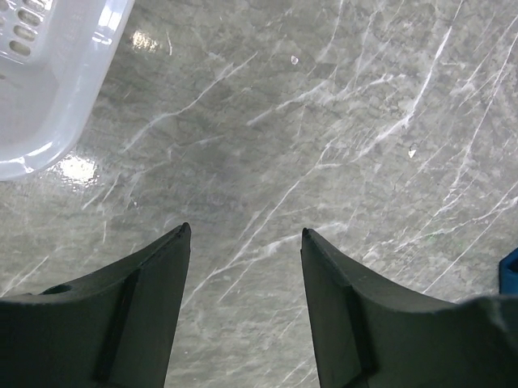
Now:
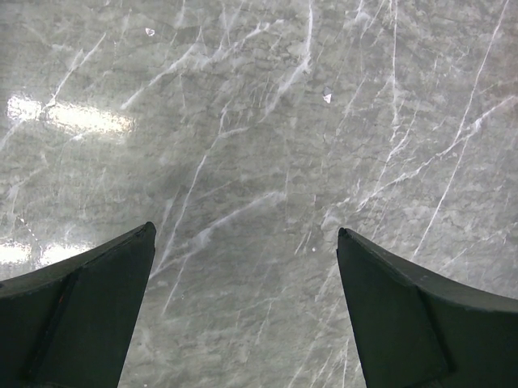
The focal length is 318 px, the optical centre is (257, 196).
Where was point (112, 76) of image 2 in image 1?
[249, 93]
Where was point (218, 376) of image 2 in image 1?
[242, 356]
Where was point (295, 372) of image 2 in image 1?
[299, 364]
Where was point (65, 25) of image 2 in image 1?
[226, 36]
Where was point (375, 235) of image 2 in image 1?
[399, 273]
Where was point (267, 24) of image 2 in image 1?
[391, 76]
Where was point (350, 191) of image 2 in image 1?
[396, 234]
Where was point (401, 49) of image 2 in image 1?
[486, 124]
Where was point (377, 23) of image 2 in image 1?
[477, 96]
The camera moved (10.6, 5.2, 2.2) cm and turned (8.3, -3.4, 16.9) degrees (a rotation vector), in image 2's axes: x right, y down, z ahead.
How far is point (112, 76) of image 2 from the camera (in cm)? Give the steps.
Same point in image 1: (249, 93)
Lens distortion: small
Without the rotation = (249, 93) rotated by (-8.3, 3.4, -16.9) degrees = (246, 145)
Shift in x = 246 - 112 = 134 px
Pixels from centre = 246 - 257 = -11 px
Depth = (focal length * move right - pixels from centre * move ahead) / shift = (318 * 10.6 - (-11) * 2.2) / 134 = (3370.8 - (-24.2)) / 134 = 3395 / 134 = 25.3 cm
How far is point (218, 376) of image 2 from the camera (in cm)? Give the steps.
Same point in image 1: (242, 356)
Lens distortion: small
Without the rotation = (242, 356) rotated by (-8.3, 3.4, -16.9) degrees = (319, 413)
Shift in x = 319 - 218 = 101 px
Pixels from centre = 319 - 257 = 62 px
Depth = (focal length * move right - pixels from centre * move ahead) / shift = (318 * 10.6 - 62 * 2.2) / 101 = (3370.8 - 136.4) / 101 = 3234.4 / 101 = 32.0 cm
